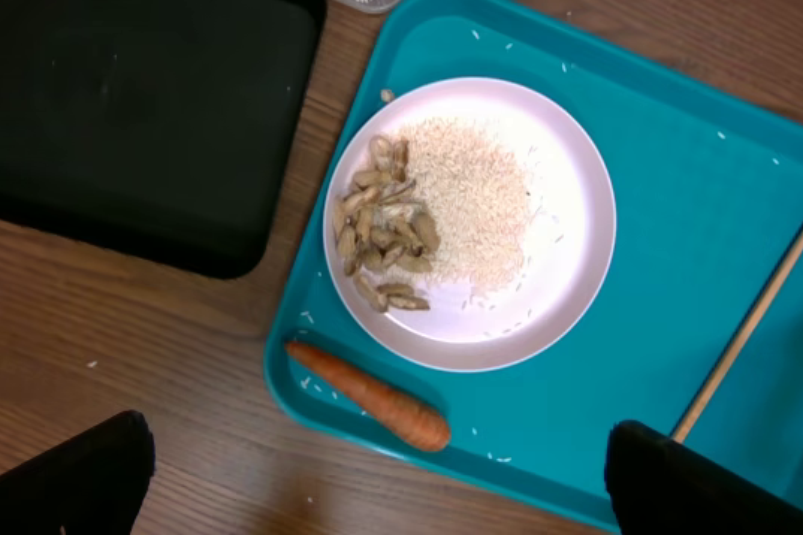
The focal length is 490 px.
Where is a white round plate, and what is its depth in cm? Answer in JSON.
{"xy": [480, 332], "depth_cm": 33.5}
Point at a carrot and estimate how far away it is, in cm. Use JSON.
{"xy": [411, 420], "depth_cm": 32.0}
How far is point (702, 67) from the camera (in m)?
0.322
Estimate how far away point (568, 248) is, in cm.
32.7
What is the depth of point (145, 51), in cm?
30.7
